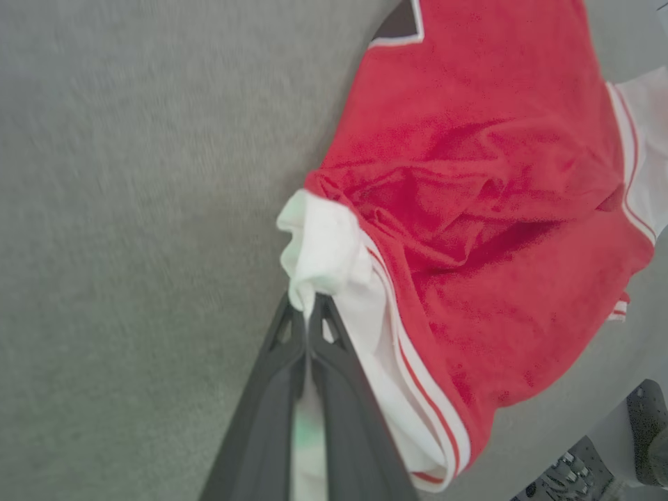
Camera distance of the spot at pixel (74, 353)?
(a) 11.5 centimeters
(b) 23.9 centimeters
(a)
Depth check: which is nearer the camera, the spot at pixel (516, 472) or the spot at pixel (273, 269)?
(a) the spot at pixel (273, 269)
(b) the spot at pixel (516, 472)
(a)
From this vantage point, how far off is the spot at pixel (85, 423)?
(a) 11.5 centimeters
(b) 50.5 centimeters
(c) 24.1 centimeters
(a)
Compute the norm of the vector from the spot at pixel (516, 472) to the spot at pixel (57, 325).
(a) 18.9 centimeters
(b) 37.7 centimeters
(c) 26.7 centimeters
(c)
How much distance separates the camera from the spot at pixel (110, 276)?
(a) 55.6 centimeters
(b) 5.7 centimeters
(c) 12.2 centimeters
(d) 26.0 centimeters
(c)
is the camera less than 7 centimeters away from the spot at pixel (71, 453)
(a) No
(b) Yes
(a)
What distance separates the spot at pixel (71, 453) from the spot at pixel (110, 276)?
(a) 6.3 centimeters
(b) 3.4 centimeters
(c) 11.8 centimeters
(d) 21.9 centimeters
(a)
